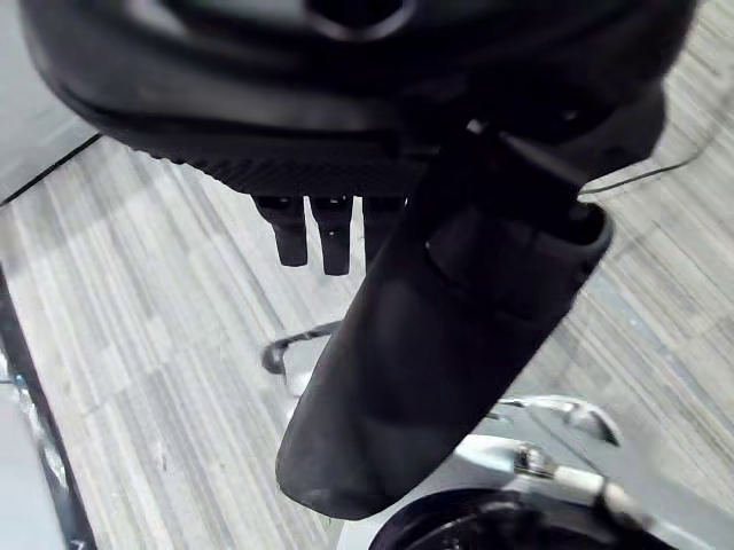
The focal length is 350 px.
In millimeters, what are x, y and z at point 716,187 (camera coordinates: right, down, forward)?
(601, -189, 624)

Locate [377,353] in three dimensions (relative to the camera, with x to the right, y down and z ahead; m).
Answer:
(-0.001, 0.012, 0.066)

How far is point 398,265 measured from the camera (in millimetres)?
60

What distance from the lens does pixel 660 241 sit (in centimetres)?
62.1

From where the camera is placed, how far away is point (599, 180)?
0.654 m

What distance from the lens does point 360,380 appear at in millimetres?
69

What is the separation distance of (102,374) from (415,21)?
0.972 metres

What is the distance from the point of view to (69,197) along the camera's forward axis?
2.786 ft

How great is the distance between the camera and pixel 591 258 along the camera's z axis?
0.051m

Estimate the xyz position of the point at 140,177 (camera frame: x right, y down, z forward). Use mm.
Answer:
(-581, -273, 828)

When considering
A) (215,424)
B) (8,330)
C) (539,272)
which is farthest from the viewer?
(8,330)

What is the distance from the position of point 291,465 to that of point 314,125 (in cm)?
8.1

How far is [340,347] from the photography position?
0.243ft

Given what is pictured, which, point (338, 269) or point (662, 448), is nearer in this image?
point (338, 269)

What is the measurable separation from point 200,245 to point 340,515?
806mm

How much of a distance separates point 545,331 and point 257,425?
0.727m

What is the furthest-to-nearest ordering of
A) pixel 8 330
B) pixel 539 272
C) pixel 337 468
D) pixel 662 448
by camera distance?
pixel 8 330
pixel 662 448
pixel 337 468
pixel 539 272

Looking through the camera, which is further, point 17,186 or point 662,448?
point 17,186

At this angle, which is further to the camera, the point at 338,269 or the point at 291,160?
the point at 338,269

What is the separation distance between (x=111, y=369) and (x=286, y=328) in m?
0.409

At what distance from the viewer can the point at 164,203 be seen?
2.643 ft

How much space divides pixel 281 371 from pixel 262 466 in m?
0.179

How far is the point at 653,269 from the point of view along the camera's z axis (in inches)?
24.19
